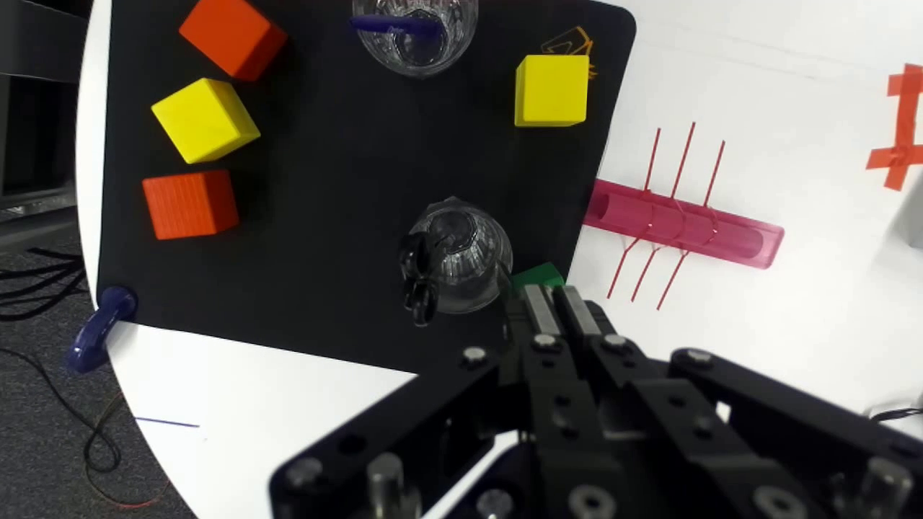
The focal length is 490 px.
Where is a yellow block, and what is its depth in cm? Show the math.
Position in the image: (554, 93)
Edge pixels: (551, 126), (553, 55)
Span in the image = √((553 - 551)² + (126 - 55)²) = 71 px
Physical span ≈ 5.3 cm
Distance from the camera = focal length × physical span / span in the image = 490 × 5.3 / 71 = 36.6 cm
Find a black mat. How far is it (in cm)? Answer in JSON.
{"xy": [310, 215], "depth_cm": 45.5}
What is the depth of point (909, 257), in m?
0.490
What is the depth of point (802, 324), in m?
0.504
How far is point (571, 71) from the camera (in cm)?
38.3
